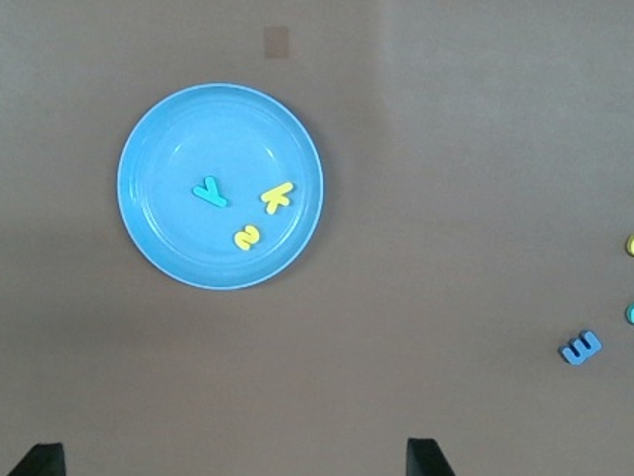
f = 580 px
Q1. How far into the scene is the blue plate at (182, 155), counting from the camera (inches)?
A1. 21.9 in from the camera.

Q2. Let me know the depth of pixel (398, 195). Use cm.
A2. I'd estimate 58.4 cm.

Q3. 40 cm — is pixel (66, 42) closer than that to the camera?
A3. No

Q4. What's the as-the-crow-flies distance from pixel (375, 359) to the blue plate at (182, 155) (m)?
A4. They're about 0.289 m apart.

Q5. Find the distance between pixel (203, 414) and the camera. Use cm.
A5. The camera is 60.9 cm from pixel (203, 414).

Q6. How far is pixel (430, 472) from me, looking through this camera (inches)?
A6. Estimated at 5.2 in.

